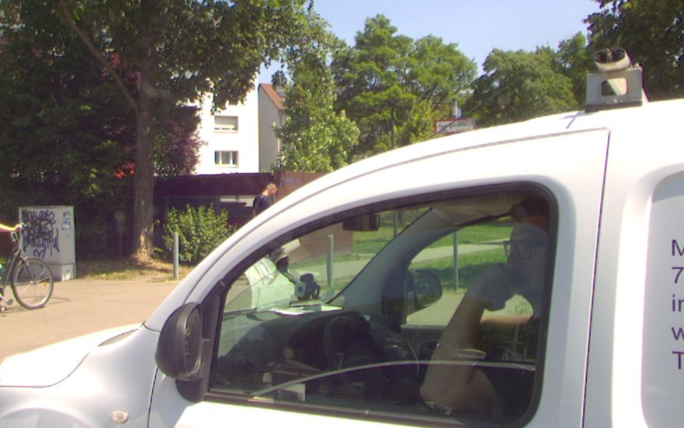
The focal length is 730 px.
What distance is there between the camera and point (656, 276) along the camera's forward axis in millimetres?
1574

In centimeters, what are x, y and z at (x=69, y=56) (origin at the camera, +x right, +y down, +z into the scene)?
(-672, -374, 1732)

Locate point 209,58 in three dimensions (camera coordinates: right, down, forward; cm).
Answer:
(-292, -327, 1574)

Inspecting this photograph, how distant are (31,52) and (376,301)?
15.4 m

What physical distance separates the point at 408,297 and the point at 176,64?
13.1 metres

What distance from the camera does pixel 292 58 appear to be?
18.8m

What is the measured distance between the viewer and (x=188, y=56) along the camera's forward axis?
17.1 meters

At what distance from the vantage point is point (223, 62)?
16.1m

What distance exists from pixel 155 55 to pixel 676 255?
15.2 m

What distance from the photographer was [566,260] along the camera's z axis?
164cm

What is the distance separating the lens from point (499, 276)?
1.94m

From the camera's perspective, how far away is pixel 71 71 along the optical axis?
14.7m

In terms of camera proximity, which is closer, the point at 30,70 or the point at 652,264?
the point at 652,264

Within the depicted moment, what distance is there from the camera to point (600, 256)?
167 cm

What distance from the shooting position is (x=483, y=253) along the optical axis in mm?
1862

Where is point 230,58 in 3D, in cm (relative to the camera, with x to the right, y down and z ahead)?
(-227, -300, 1466)

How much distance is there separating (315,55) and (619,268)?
16493 mm

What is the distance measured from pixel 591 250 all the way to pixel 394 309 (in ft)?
6.09

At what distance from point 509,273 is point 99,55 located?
14.6 m
